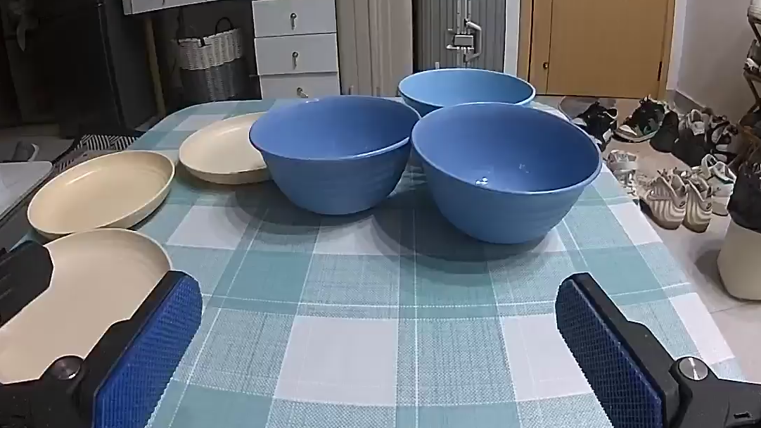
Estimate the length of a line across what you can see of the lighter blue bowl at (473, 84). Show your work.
Actual size ≈ 16.7 cm
Opposite edges: (400, 95), (527, 82)
Size in the image = √((527 - 400)² + (95 - 82)²) = 128 px
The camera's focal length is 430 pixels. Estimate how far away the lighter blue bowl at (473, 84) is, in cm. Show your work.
Distance = focal length × actual size / size in the image = 430 × 16.7 / 128 = 56.1 cm
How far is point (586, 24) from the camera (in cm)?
202.9
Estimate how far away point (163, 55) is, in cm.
195.6
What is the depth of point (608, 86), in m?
2.164
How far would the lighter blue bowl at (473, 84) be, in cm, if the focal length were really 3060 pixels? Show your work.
Distance = focal length × actual size / size in the image = 3060 × 16.7 / 128 = 399.2 cm
